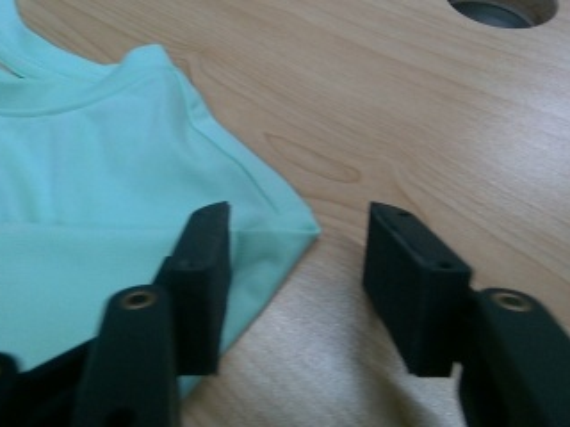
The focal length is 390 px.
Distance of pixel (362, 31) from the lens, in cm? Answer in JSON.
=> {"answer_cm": 16.9}
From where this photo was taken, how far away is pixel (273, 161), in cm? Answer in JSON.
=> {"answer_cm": 13.2}
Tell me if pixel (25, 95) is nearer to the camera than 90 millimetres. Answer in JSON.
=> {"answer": false}
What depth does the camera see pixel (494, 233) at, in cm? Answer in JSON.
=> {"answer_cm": 11.9}
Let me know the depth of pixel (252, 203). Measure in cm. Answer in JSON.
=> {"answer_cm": 11.5}
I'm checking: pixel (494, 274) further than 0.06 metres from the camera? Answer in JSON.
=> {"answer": true}
